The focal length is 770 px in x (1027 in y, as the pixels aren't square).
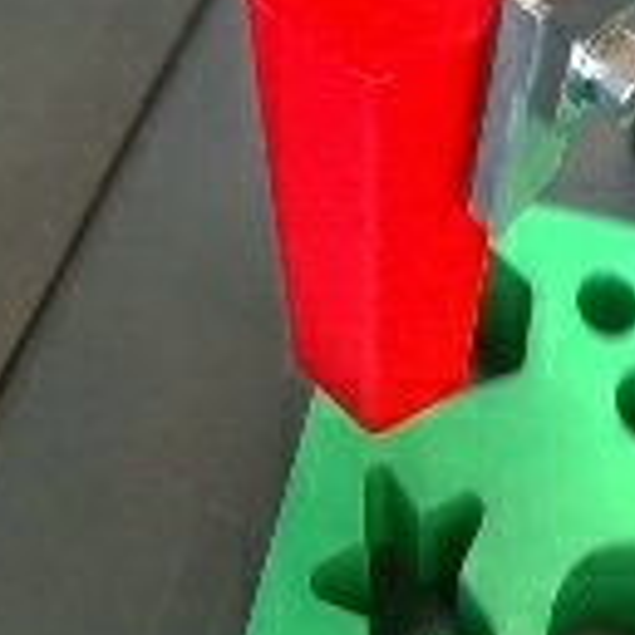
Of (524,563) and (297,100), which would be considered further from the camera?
(524,563)

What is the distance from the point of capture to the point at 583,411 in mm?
256

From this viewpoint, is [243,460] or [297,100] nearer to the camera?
[297,100]

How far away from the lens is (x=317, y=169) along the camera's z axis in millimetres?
132

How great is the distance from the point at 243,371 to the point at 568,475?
144 mm

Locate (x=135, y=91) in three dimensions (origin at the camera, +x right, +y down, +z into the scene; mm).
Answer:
(-97, -91, 409)

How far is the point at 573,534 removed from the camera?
239mm

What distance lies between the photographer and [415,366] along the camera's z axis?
0.17 metres

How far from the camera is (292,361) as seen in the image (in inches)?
13.19

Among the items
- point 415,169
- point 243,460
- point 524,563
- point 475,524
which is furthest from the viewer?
point 243,460

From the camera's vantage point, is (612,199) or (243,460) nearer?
(243,460)

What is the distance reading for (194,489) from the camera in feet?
1.03

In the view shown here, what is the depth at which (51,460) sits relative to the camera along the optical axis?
32.8 centimetres

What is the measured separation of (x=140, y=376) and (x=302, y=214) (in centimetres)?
21.3

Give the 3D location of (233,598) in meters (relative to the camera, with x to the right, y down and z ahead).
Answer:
(-0.031, 0.077, 0.294)

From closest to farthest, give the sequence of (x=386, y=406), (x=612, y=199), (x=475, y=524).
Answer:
(x=386, y=406), (x=475, y=524), (x=612, y=199)

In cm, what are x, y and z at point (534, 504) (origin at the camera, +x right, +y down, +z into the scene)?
(6.8, 4.4, 24.4)

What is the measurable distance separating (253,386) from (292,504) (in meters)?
0.08

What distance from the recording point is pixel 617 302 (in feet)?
0.93

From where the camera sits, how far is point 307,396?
0.33m

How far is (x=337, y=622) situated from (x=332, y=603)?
28mm

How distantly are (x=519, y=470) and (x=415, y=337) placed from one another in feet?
0.35

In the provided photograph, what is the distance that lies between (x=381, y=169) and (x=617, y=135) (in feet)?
0.94
